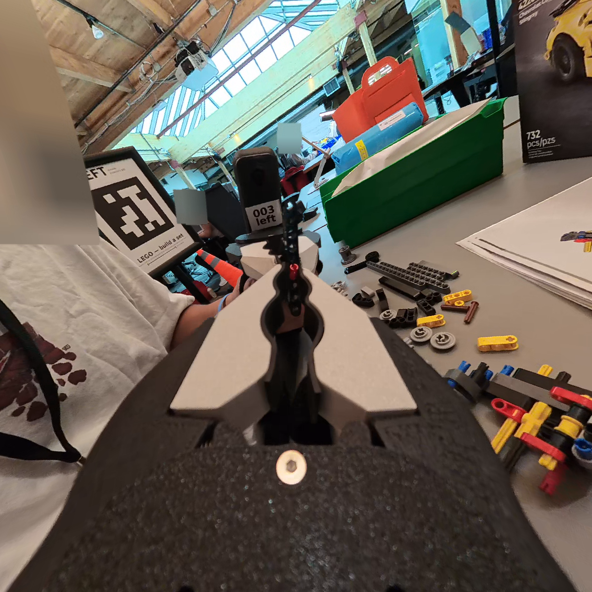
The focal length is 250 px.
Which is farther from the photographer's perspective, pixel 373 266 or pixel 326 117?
pixel 326 117

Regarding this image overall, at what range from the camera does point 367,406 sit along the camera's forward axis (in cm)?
6.4

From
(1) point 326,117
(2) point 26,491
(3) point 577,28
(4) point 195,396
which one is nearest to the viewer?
(4) point 195,396

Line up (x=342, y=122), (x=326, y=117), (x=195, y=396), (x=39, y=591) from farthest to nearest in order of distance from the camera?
(x=326, y=117) → (x=342, y=122) → (x=195, y=396) → (x=39, y=591)

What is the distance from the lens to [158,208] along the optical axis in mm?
695

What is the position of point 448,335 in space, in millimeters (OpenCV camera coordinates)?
(127, 33, 207)

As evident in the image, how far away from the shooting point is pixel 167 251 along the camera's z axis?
69.6 centimetres

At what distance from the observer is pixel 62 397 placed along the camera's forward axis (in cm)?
23.8

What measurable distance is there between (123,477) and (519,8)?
546 mm

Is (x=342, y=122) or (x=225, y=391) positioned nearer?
(x=225, y=391)

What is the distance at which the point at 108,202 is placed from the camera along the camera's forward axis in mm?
600

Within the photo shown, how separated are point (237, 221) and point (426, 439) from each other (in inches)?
58.97

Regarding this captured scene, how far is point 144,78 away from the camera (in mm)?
3999

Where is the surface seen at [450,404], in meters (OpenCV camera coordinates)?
(0.040, 0.028, 0.065)

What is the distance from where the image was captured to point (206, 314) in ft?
1.31

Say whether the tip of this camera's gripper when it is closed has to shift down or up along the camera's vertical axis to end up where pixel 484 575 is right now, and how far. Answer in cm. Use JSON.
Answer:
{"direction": "down", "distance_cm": 5.7}

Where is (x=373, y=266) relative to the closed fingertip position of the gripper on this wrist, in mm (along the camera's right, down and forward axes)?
(113, -27, 207)

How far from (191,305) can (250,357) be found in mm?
419

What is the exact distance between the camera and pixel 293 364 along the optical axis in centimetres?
28.0

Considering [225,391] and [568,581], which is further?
[225,391]

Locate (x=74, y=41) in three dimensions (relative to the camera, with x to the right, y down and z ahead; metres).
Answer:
(-2.845, -3.268, 3.185)

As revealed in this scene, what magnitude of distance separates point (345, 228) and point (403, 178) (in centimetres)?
11.6

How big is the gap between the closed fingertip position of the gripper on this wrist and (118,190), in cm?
69.2

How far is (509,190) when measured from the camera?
13.81 inches

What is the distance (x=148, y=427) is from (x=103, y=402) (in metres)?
0.28

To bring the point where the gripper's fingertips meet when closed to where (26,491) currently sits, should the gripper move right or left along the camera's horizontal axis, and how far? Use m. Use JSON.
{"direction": "left", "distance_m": 0.210}

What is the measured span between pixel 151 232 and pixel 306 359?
608 mm
